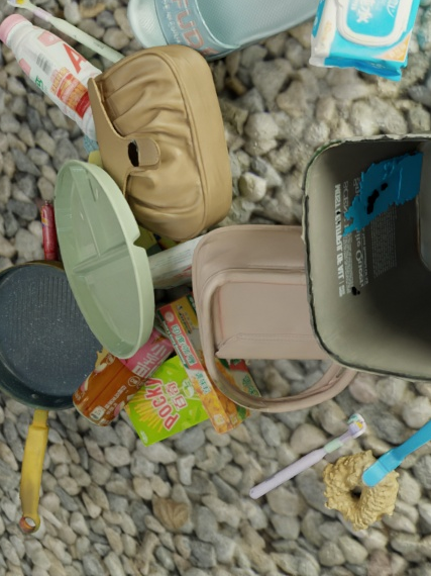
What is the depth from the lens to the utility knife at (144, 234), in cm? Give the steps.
Edges: (82, 141), (154, 253)
Physical size across the line of sight ≈ 15.5 cm
Apparent size = √((154 - 82)² + (253 - 141)²) = 133 px
Focal length ≈ 930 px
Depth = focal length · physical size / apparent size = 930 · 15.5 / 133 = 108.4 cm
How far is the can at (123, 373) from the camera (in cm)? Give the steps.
Edges: (157, 329), (82, 415)
Physical size across the line of sight ≈ 13.8 cm
Apparent size = √((157 - 82)² + (415 - 329)²) = 114 px
Depth = focal length · physical size / apparent size = 930 · 13.8 / 114 = 112.6 cm
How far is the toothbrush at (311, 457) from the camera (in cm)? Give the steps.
Edges: (255, 499), (364, 420)
Physical size across the line of sight ≈ 15.4 cm
Apparent size = √((364 - 255)² + (499 - 420)²) = 135 px
Depth = focal length · physical size / apparent size = 930 · 15.4 / 135 = 106.1 cm
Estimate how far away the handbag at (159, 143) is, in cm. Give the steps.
Edges: (144, 49), (179, 242)
Physical size across the line of sight ≈ 20.9 cm
Apparent size = √((179 - 144)² + (242 - 49)²) = 196 px
Depth = focal length · physical size / apparent size = 930 · 20.9 / 196 = 99.2 cm
